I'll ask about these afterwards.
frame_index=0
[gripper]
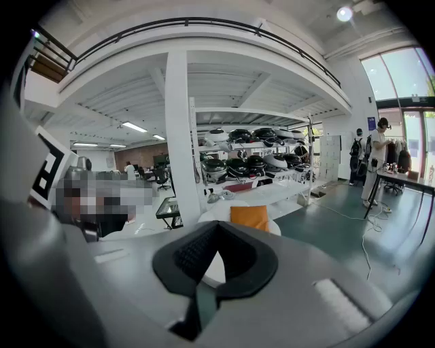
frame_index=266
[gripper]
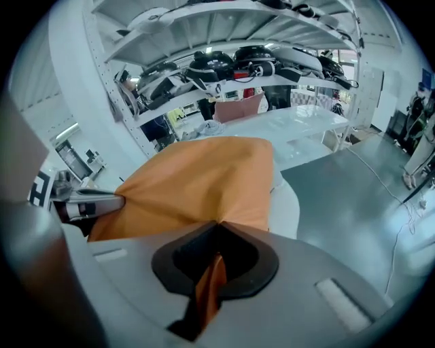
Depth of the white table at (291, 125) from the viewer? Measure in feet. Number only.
2.4
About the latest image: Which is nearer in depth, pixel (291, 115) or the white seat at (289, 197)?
white seat at (289, 197)
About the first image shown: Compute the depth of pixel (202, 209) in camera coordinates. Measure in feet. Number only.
3.8
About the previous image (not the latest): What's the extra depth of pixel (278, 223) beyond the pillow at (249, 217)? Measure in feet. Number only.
1.2
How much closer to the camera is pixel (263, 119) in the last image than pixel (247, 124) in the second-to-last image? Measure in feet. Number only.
2.3
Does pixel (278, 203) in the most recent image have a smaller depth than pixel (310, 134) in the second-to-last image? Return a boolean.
True
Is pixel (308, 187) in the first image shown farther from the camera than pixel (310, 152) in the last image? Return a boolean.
True
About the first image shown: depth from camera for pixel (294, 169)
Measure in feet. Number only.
4.5
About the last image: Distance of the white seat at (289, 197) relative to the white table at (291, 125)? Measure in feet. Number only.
2.3
